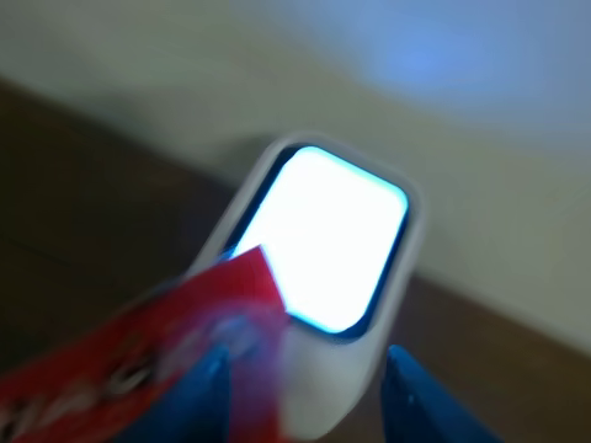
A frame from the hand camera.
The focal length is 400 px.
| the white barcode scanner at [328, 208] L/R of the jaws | Right. |
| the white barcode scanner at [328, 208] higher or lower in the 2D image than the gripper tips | Higher. |
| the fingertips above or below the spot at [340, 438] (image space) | Above. |
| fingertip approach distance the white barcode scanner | 12 cm. |
